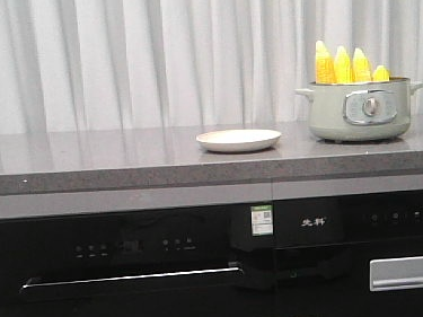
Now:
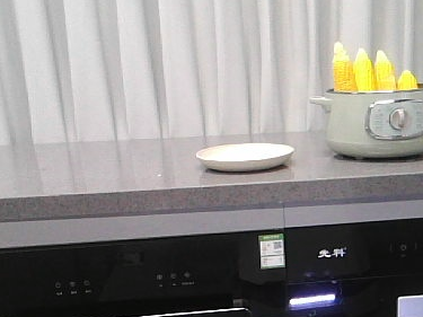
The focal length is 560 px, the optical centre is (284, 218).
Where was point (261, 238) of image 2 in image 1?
[252, 209]
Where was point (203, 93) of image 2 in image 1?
[201, 86]
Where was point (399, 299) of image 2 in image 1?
[371, 262]
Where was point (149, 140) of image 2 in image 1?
[152, 128]
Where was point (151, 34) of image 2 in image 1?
[154, 33]
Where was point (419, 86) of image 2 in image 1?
[390, 79]
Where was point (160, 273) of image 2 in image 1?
[166, 239]
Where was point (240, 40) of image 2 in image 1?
[234, 38]
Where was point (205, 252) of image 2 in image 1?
[205, 220]
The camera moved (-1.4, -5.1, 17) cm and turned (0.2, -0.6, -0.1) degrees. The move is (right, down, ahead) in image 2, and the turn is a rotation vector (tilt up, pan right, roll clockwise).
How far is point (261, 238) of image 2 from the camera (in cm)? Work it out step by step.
Same point in image 1: (252, 209)
Lens distortion: small
Without the rotation = (252, 209) rotated by (-0.2, 0.6, 0.1) degrees = (258, 211)
Shift in y = 211 - 238 = -27 px
Pixels from centre = 211 - 218 = -7 px
Depth = (focal length * move down - pixels from centre * move ahead) / shift = (560 * (-5.1) - (-7) * 17) / (-27) = (-2856 - (-119)) / (-27) = -2737 / (-27) = 101.4 cm
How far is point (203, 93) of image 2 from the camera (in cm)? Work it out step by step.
Same point in image 1: (201, 86)
Lens distortion: small
Without the rotation = (201, 86) rotated by (-0.2, 0.6, 0.1) degrees = (207, 88)
Shift in y = 88 - 93 = -5 px, too small to triangulate
Depth by eye: about 154.8 cm
